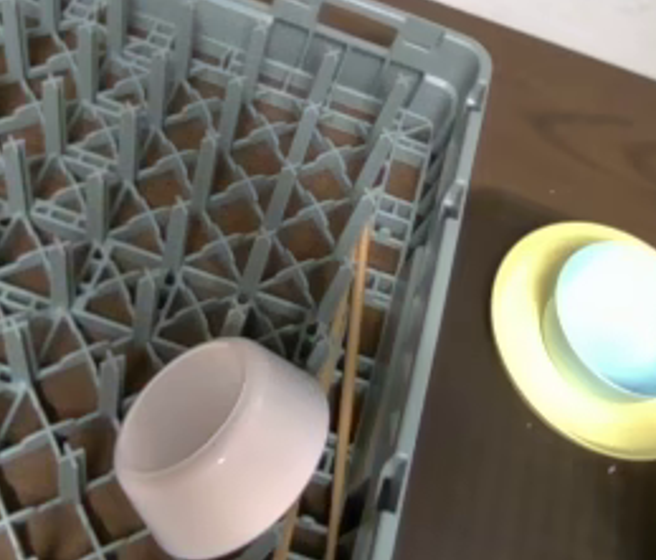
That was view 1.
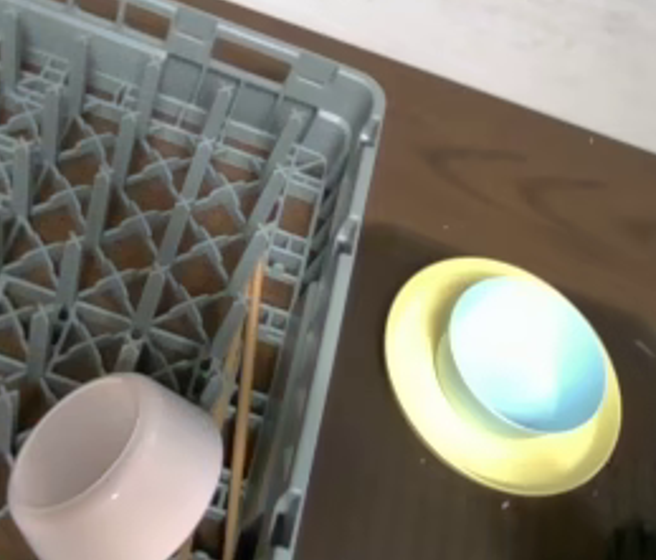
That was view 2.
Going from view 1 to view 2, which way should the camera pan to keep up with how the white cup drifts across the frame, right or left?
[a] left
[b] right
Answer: a
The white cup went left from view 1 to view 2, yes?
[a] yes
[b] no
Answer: a
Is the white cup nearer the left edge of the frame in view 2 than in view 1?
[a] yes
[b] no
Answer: a
